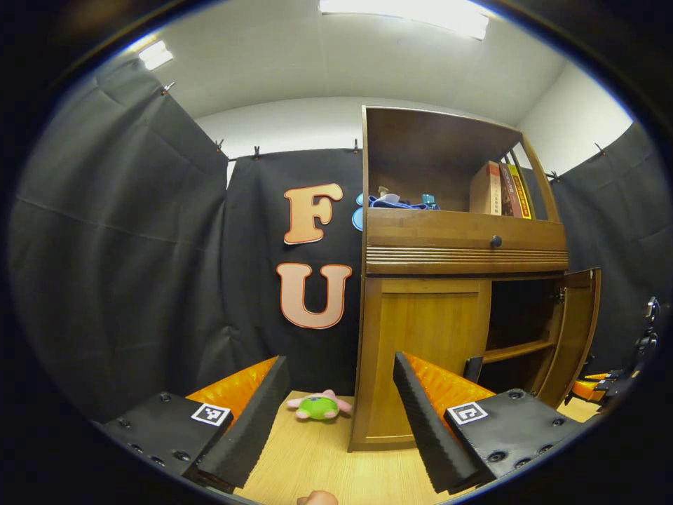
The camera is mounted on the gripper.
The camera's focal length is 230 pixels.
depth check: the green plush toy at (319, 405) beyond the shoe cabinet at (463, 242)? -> Yep.
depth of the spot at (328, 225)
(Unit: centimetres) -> 97.4
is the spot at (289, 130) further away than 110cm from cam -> Yep.
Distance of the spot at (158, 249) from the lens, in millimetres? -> 583
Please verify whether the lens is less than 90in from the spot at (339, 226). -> Yep.
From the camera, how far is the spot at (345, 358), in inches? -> 33.7
